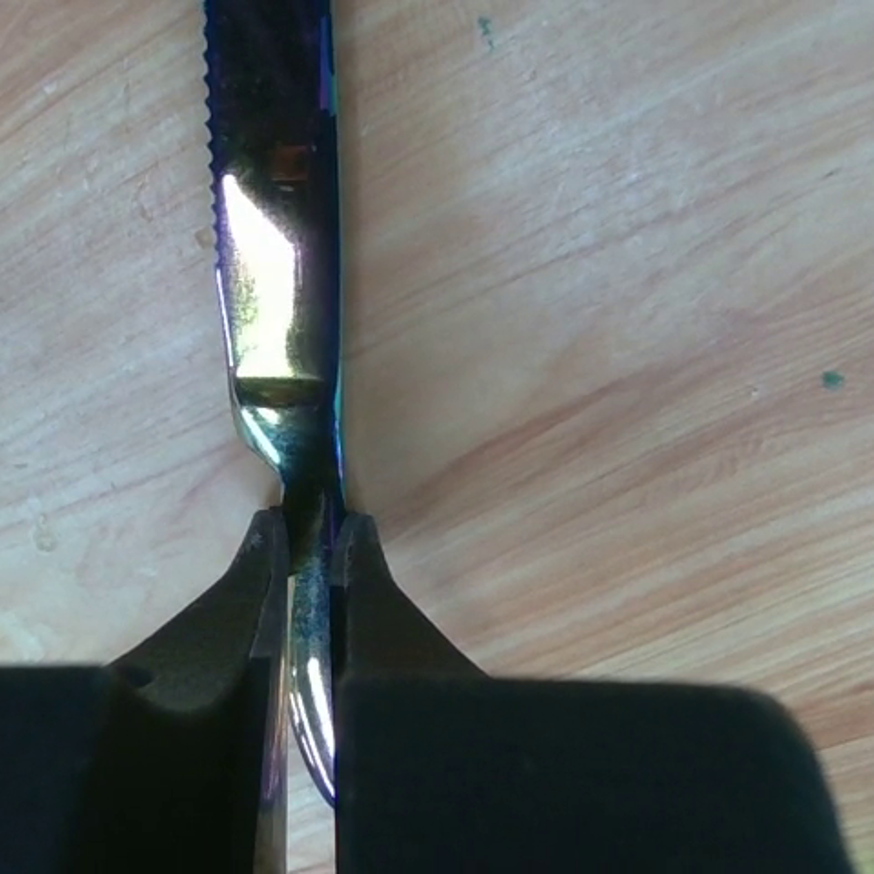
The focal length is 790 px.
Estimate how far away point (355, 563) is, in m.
0.11
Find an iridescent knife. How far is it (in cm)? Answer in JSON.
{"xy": [266, 35], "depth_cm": 10.7}
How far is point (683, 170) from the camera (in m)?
0.12
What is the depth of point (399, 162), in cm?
11.7
